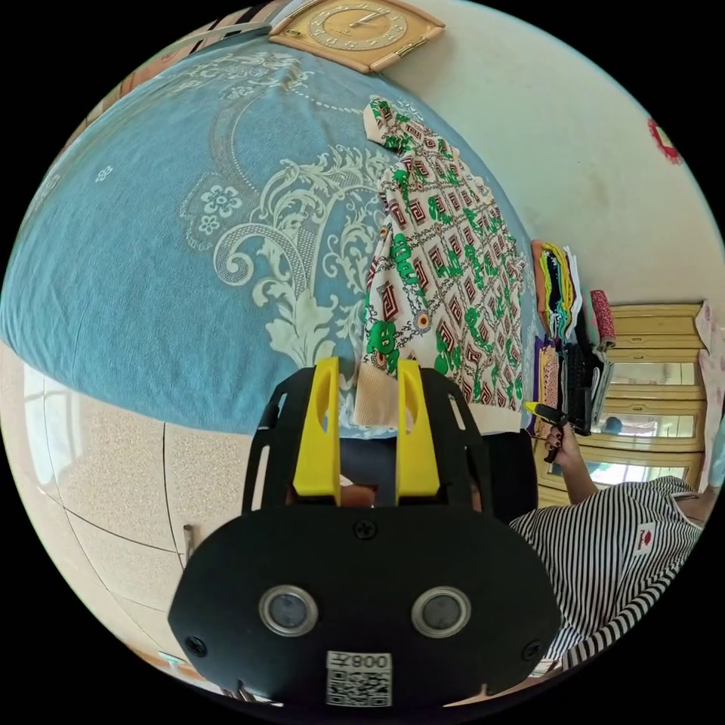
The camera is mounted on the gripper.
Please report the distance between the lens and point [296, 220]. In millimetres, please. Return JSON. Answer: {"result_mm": 166}
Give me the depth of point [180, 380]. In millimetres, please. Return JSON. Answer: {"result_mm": 122}
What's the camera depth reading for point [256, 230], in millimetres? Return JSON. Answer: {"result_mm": 146}
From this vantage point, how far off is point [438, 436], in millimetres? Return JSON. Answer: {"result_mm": 77}
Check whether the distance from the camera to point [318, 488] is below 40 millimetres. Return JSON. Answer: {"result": false}
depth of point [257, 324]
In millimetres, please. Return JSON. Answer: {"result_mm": 153}
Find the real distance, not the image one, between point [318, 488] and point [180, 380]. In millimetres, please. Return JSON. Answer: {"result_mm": 139}
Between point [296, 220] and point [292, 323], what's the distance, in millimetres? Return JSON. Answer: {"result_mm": 103}
